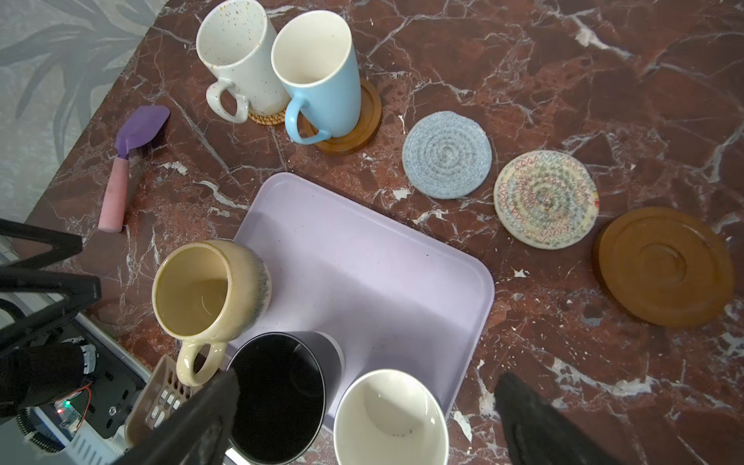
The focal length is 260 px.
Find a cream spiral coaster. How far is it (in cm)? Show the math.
Location: (546, 197)
Edges: (521, 155), (571, 244)
Size in the image = √((571 − 521)² + (244 − 155)²) = 102 px
Real size ≈ 10.6 cm
Depth = focal length × real size / size in the image = 260 × 10.6 / 102 = 27.0 cm
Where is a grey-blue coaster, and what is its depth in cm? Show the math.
Location: (445, 146)
Edges: (405, 139), (487, 173)
Size in the image = √((487 − 405)² + (173 − 139)²) = 89 px
Real size ≈ 10.6 cm
Depth = focal length × real size / size in the image = 260 × 10.6 / 89 = 31.0 cm
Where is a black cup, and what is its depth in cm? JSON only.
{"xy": [288, 367], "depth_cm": 29.4}
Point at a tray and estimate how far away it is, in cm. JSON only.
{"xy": [373, 285], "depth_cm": 30.9}
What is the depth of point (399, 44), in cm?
37.4
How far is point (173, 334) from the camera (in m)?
0.24
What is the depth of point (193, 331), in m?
0.26
